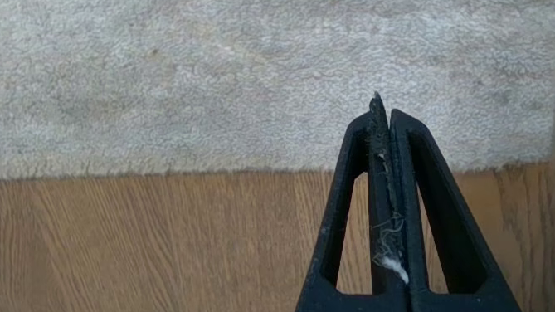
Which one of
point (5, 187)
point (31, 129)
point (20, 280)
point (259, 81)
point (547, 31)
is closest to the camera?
point (547, 31)

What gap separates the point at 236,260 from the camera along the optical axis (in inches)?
21.14

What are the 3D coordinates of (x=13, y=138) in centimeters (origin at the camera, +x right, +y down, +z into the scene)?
(-23.6, -1.6, 51.5)

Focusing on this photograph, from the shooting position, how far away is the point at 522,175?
463 millimetres

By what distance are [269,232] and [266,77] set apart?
15.4 centimetres

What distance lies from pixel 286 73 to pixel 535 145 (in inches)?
8.59

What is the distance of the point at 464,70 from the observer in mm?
414

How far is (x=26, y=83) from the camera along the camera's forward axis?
1.617ft

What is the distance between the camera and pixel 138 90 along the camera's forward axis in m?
0.478

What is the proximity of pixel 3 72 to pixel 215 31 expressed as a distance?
0.630 feet

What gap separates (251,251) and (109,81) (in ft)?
0.667

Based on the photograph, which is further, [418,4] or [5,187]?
[5,187]

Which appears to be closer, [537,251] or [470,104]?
[470,104]

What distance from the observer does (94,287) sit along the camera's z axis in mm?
579

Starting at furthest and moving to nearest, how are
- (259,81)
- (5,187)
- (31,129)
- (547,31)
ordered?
(5,187) > (31,129) > (259,81) > (547,31)

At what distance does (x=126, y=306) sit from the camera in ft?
1.907

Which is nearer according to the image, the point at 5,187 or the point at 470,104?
the point at 470,104

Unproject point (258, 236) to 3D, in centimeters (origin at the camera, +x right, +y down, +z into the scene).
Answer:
(-1.6, 7.9, 52.4)

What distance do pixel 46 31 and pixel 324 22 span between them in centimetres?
23.3

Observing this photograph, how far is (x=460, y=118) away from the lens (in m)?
0.424

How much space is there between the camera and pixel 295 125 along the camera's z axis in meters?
0.463

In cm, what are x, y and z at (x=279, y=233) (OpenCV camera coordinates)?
(0.3, 7.5, 51.9)

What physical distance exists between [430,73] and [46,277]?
0.440m
